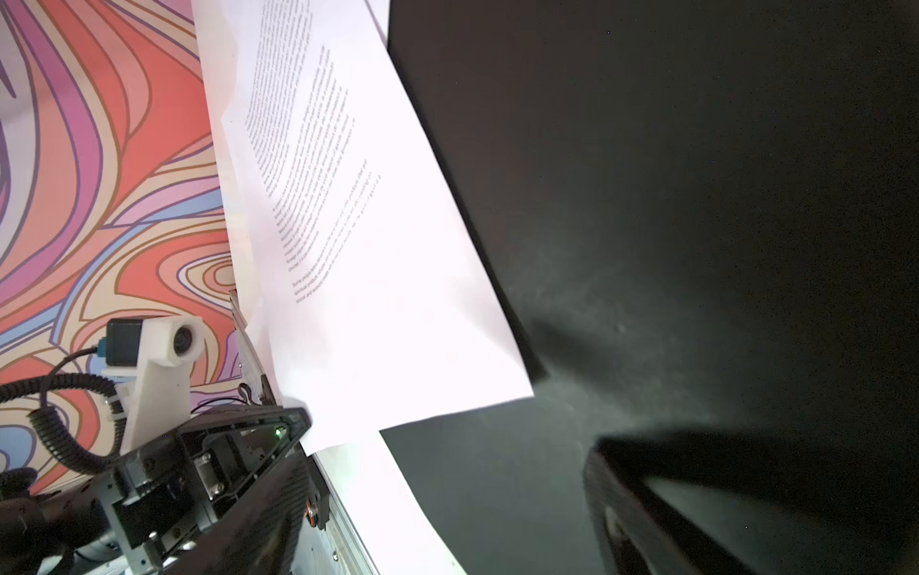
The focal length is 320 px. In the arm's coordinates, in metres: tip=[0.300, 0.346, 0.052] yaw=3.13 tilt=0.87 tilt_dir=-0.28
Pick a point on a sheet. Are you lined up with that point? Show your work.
Sheet: at (394, 346)
Where the gripper would land if lowered straight down: (512, 417)
Offset right in the picture ≈ -0.072 m
Offset up in the picture ≈ 0.003 m
Picture right, in the arm's axes = (cos(yaw), sin(yaw)) = (cos(3.13), sin(3.13)) = (-1.000, 0.012)
Picture up, in the arm's axes = (-sin(yaw), cos(yaw)) = (-0.012, -1.000)
Move = offset right * picture right + offset up * picture up = -0.072 * (-1.000, 0.012) + 0.003 * (-0.012, -1.000) = (0.072, -0.004) m
New position = tip + move = (0.300, 0.346) + (0.072, -0.004) = (0.372, 0.342) m
Length of the move = sqrt(0.072^2 + (-0.004)^2) = 0.072 m
Lined up (within 0.02 m)? 0.072 >= 0.02, so no
